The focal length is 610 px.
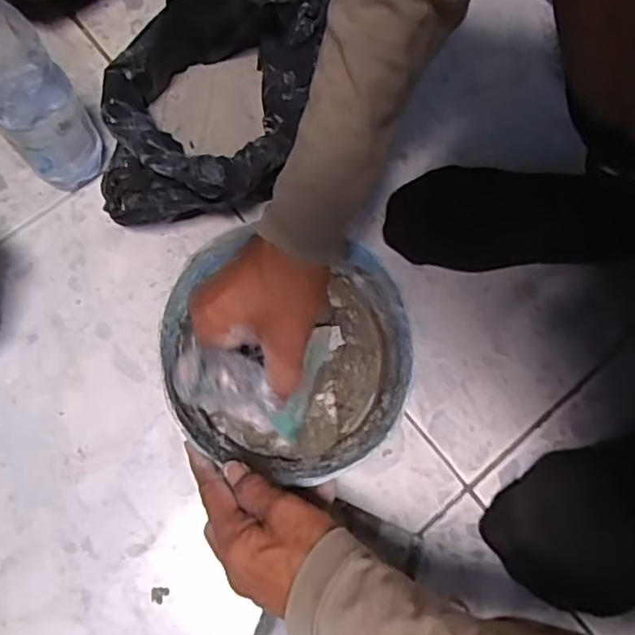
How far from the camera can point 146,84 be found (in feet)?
1.610

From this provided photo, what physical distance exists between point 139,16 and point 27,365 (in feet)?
1.205

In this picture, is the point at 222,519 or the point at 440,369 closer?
the point at 222,519

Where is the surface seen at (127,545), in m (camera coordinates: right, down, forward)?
(-0.144, 0.164, 0.478)

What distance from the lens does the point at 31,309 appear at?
51.1 centimetres

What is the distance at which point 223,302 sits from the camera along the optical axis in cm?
35.1

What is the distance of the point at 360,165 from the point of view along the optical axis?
0.351 meters

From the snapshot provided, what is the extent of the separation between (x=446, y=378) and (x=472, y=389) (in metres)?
0.021

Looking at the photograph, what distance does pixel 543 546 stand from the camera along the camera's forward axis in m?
0.465

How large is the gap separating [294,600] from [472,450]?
20.9 centimetres

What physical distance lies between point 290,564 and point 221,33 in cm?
42.3

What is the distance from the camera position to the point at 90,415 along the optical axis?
19.50 inches

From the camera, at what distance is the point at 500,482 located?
513mm

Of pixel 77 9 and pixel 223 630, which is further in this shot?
pixel 77 9

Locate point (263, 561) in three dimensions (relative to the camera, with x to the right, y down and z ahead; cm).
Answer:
(-3.3, 13.1, 36.7)

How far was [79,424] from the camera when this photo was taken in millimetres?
494

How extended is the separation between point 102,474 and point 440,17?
40.5 centimetres

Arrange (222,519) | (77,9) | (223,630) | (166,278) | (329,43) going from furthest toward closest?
1. (77,9)
2. (166,278)
3. (223,630)
4. (222,519)
5. (329,43)

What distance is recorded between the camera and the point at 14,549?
472mm

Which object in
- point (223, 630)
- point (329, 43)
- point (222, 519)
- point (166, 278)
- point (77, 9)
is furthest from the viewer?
point (77, 9)

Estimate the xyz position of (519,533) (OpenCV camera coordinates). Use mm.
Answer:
(137, 144, 479)

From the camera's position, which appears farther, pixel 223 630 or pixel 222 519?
pixel 223 630
